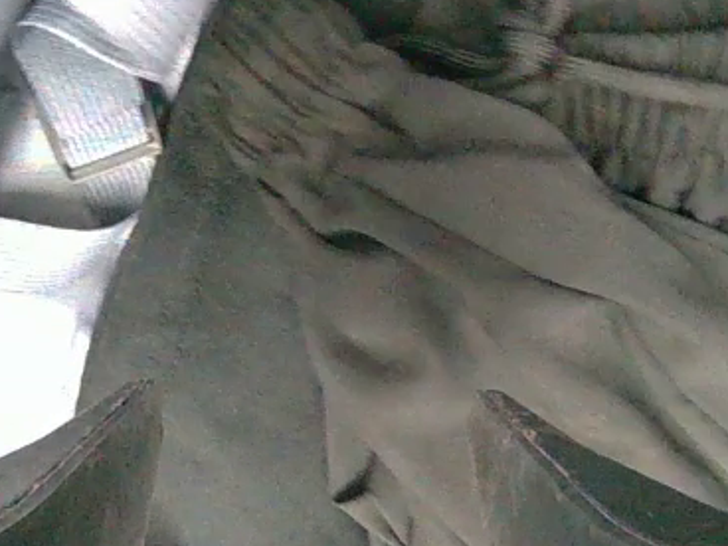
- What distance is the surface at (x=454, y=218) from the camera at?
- roughly 178 millimeters
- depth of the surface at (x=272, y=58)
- roughly 181 millimeters
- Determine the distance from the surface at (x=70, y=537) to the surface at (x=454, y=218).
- roughly 112 millimeters
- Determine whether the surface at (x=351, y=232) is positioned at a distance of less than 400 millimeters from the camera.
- yes
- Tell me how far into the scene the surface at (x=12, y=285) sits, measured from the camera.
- roughly 201 millimeters
